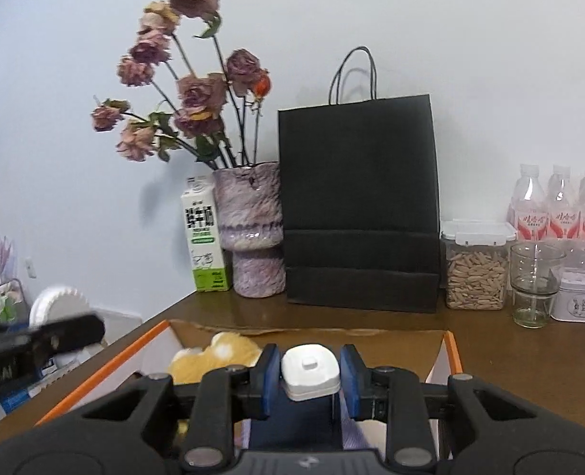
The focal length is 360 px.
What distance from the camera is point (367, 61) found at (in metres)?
0.578

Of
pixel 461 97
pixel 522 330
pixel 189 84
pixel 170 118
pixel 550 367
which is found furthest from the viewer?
pixel 170 118

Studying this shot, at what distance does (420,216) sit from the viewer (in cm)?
49.6

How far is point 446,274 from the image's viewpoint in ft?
1.755

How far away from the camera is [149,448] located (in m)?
0.052

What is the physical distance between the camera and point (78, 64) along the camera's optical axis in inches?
35.18

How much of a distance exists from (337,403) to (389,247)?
333mm

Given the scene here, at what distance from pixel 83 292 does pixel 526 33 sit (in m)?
1.468

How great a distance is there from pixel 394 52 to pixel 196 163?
48.6cm

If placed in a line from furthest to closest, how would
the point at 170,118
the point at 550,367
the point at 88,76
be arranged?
1. the point at 88,76
2. the point at 170,118
3. the point at 550,367

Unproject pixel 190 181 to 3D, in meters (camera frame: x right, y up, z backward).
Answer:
(-0.209, 0.117, -0.707)

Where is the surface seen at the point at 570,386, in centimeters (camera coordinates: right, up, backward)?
(30.6, -15.8, -27.7)

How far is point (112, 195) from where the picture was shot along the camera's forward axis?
3.080 ft

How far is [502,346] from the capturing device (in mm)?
390

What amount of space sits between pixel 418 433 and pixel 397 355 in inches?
11.86

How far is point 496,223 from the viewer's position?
0.530 m

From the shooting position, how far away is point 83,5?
0.836 m

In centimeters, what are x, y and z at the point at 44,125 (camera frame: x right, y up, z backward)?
(-91.8, 43.5, -103.7)

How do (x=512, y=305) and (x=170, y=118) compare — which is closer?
(x=512, y=305)

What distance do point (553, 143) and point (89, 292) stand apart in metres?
1.380

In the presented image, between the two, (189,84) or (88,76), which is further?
(88,76)

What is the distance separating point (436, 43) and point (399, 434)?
636 mm
